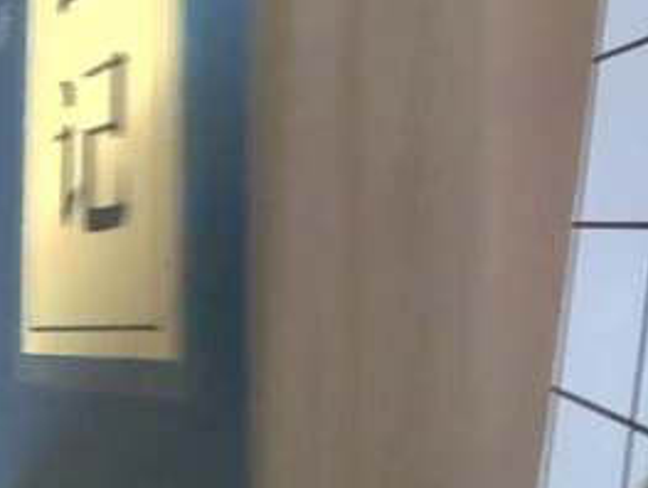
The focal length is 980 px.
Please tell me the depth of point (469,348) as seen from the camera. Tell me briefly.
Roughly 5.9 centimetres.
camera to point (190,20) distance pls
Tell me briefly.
Estimated at 6.3 centimetres.
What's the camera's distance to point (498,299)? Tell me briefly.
Roughly 66.0 centimetres.
